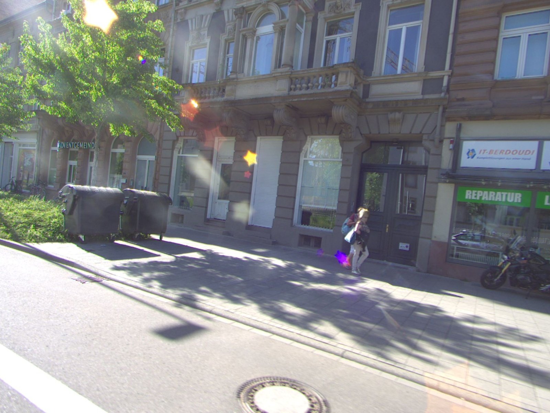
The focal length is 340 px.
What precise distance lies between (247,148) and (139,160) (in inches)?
283

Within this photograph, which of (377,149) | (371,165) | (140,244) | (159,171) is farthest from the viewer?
(159,171)

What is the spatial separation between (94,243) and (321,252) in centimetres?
671

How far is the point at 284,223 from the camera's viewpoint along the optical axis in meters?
12.1

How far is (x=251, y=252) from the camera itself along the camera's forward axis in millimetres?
10074

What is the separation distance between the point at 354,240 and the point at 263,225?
542 cm

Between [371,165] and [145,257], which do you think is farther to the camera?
[371,165]

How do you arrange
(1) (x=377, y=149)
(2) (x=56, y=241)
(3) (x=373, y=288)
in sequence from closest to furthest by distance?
(3) (x=373, y=288), (2) (x=56, y=241), (1) (x=377, y=149)

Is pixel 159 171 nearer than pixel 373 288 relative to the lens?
No

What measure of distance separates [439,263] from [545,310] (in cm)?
288

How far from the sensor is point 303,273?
25.9ft

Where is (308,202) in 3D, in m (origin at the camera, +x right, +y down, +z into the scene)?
(1.21, -0.14, 12.16)

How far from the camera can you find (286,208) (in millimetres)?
12141

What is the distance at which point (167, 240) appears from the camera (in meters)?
10.7

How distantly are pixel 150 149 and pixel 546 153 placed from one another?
1558cm

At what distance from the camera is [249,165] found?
13.1m

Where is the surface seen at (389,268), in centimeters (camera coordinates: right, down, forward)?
(327, 171, 954)

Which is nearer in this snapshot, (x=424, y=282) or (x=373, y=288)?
(x=373, y=288)

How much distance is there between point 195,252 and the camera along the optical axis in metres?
9.12

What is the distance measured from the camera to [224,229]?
13.6 meters

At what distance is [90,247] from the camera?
831 cm

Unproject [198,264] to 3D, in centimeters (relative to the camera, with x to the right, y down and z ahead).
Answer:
(-175, 127, 772)

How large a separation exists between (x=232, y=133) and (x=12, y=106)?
37.7 feet
